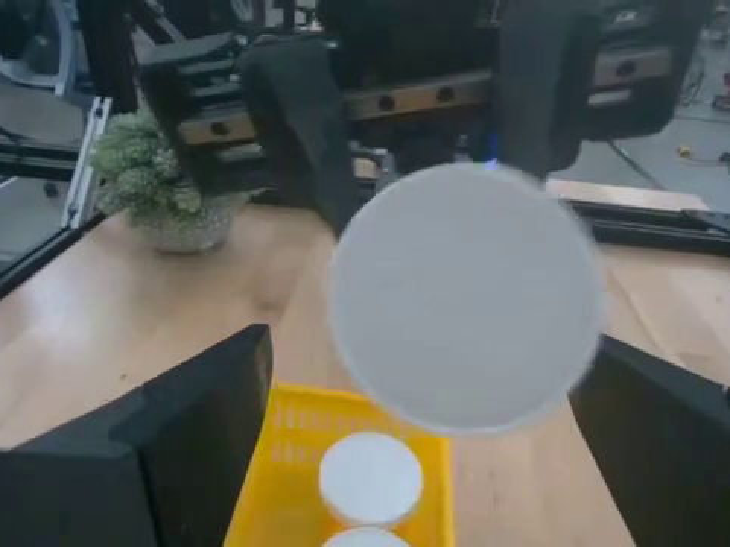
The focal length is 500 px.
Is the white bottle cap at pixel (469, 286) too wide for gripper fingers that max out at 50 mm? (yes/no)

no

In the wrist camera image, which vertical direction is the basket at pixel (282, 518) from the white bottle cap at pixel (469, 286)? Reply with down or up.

down

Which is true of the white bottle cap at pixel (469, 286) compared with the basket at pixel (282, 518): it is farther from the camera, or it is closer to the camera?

closer

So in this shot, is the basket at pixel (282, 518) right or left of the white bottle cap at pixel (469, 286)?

left

